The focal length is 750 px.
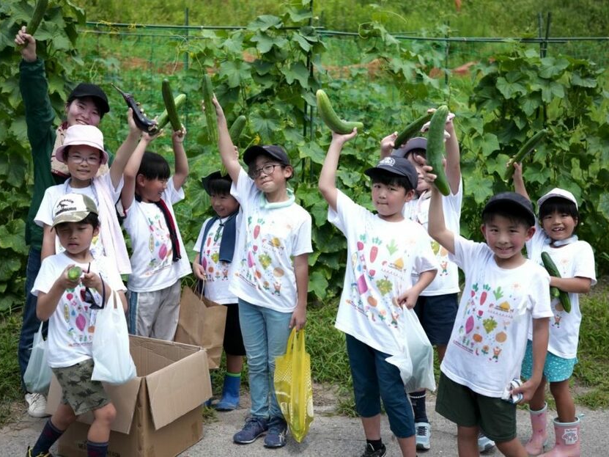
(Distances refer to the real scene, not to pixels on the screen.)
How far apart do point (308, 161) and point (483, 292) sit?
3506 millimetres

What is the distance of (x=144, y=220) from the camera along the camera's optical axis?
4.83 meters

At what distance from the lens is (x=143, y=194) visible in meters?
4.91

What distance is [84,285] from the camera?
3.84 meters

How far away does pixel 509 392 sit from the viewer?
147 inches

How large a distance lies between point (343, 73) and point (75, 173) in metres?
8.17

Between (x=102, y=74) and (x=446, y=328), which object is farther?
(x=102, y=74)

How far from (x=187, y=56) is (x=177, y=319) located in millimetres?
3522

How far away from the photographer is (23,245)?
21.1 ft

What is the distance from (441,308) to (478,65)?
361 cm

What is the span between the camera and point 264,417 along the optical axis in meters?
4.84

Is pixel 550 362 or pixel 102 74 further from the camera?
pixel 102 74

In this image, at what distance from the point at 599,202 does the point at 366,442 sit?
403cm

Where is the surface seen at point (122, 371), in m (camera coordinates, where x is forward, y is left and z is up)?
(3.92, 0.96, -0.75)

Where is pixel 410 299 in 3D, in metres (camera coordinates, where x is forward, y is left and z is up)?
(4.09, -0.58, -0.39)

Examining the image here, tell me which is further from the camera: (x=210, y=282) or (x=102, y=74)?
(x=102, y=74)

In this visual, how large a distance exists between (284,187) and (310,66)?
7.41 ft

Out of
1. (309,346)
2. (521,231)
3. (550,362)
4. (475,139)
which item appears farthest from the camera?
(475,139)

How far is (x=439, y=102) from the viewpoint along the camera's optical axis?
283 inches

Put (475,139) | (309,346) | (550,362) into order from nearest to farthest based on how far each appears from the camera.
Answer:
(550,362), (309,346), (475,139)

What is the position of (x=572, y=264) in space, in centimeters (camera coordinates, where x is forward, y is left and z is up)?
(440, -157, -21)

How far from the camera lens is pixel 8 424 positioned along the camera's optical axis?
4943 mm

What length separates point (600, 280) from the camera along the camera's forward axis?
7.68m
